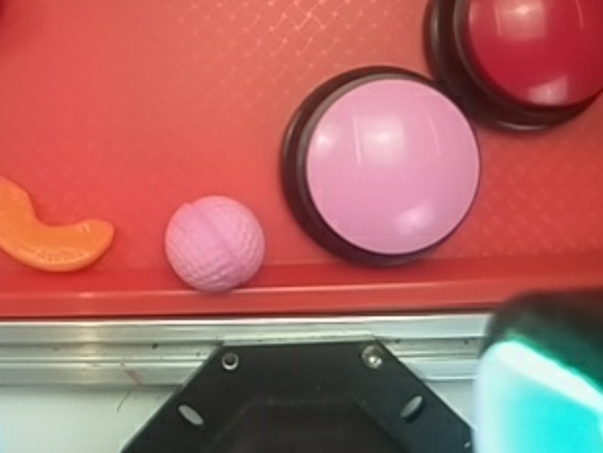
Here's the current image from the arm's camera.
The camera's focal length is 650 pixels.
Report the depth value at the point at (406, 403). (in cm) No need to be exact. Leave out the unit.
28
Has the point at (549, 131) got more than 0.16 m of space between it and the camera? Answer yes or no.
Yes
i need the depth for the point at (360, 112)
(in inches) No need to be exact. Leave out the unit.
10
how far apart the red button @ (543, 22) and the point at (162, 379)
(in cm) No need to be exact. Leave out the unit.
23
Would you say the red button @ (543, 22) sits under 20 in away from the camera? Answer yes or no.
Yes
